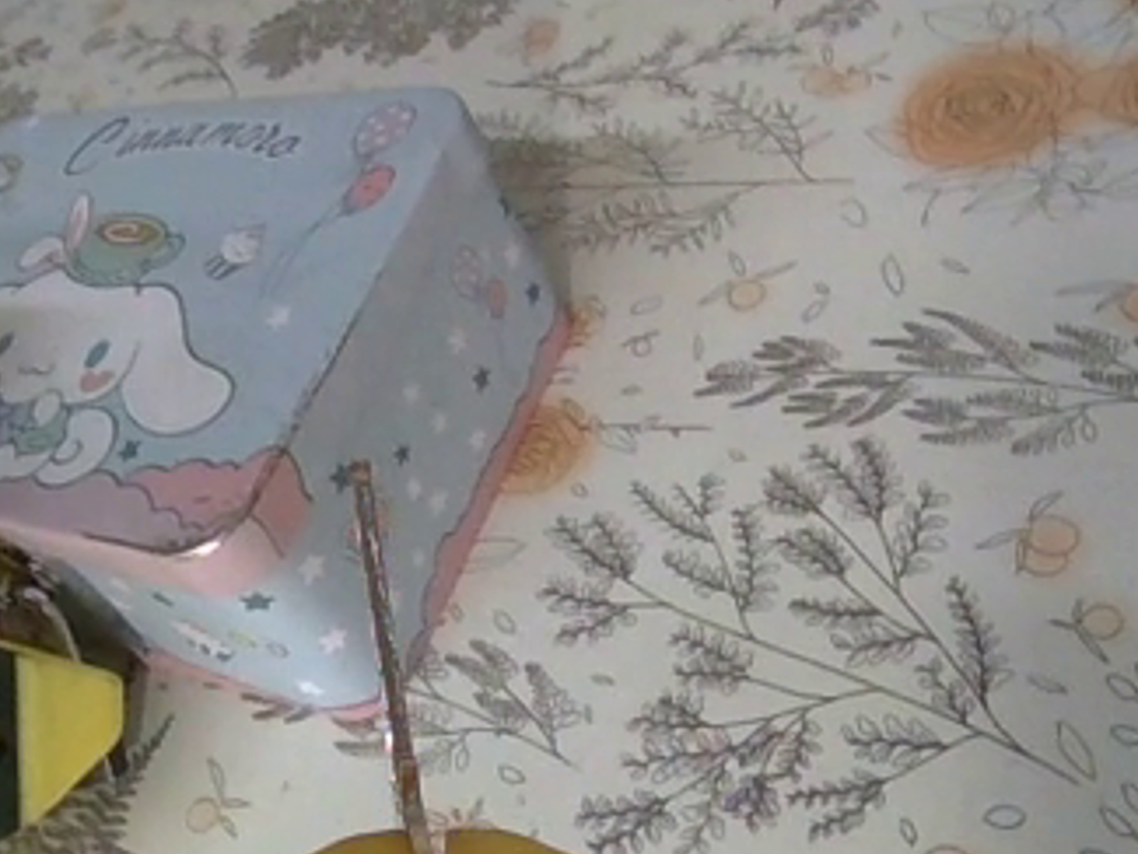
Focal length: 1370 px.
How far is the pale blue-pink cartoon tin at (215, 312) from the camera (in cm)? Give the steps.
Actual span ≈ 12.9 cm
Edges: (91, 599), (309, 98)
Span in pixels = √((309 − 91)² + (599 − 98)²) = 546 px
Distance from the camera = focal length × actual span ÷ span in pixels = 1370 × 12.9 ÷ 546 = 32.4 cm
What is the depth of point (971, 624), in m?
0.260
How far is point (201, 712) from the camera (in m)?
0.330
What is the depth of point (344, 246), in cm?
29.3
